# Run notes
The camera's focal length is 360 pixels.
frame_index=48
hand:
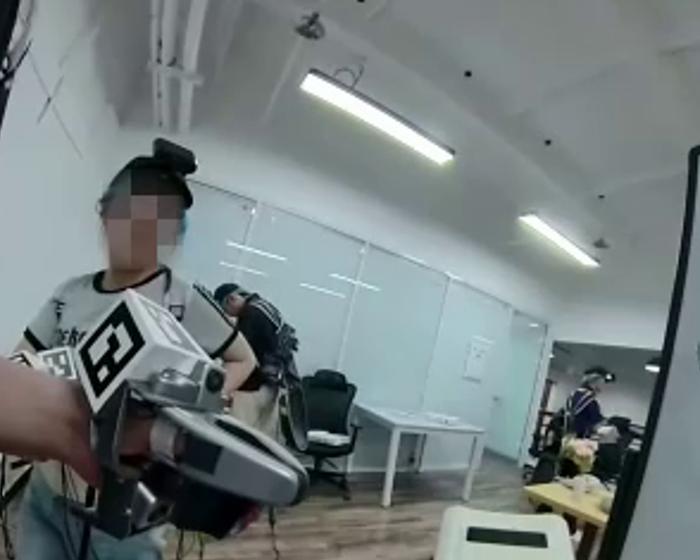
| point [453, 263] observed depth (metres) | 4.47 |
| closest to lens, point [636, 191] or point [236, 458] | point [236, 458] |
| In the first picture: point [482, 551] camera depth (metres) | 0.08 |
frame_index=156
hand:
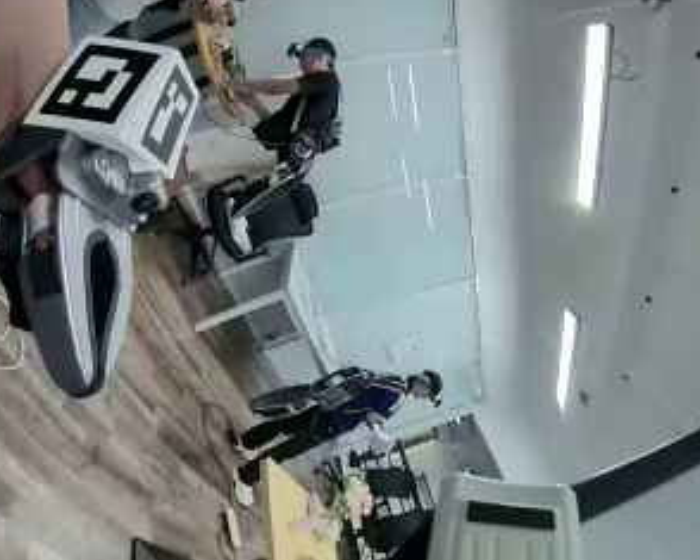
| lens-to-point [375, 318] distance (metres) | 4.12 |
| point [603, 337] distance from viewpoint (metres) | 3.78 |
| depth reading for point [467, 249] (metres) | 3.86 |
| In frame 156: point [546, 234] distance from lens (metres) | 3.80 |
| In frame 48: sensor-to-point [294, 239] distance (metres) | 3.96 |
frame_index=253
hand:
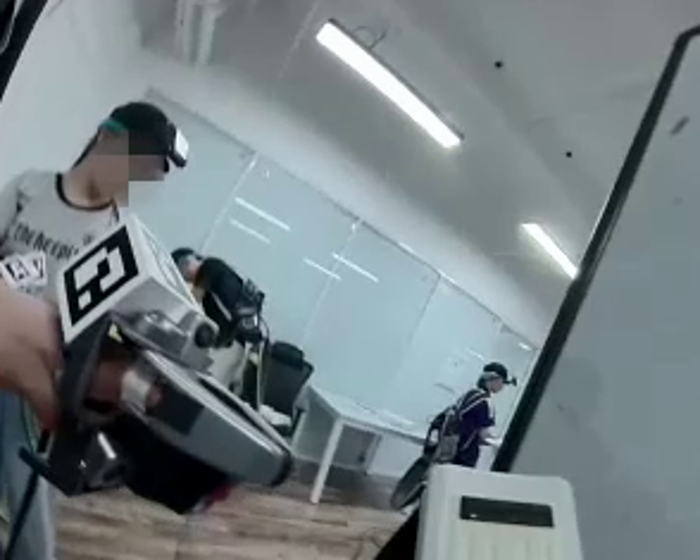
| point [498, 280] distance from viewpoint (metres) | 4.43 |
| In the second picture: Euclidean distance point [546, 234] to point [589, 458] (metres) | 3.22 |
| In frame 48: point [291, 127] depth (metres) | 3.97 |
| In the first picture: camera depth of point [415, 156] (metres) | 4.32 |
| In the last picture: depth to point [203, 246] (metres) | 3.59 |
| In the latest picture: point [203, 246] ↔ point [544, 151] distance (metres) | 3.38 |
